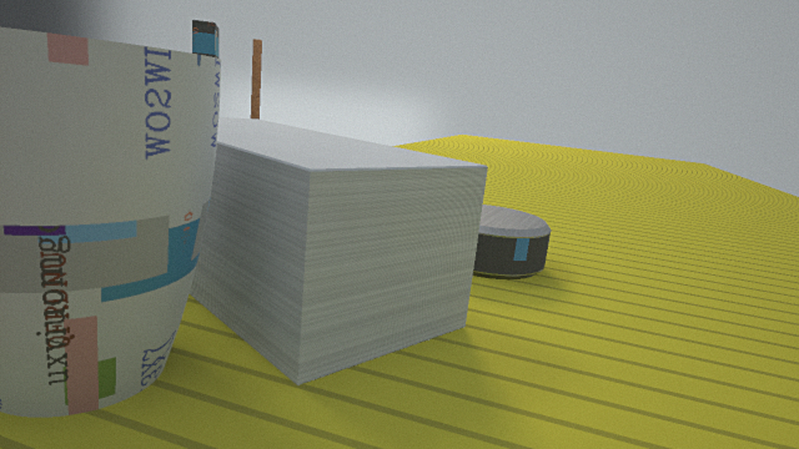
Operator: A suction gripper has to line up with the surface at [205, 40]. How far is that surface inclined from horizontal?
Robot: Around 90°.
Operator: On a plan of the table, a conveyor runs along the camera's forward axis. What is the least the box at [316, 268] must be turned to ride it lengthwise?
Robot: Around 44°.
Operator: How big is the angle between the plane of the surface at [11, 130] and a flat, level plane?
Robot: Around 87°.
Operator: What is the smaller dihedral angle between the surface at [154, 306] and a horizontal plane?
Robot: Around 78°.
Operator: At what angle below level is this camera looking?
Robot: Around 14°.
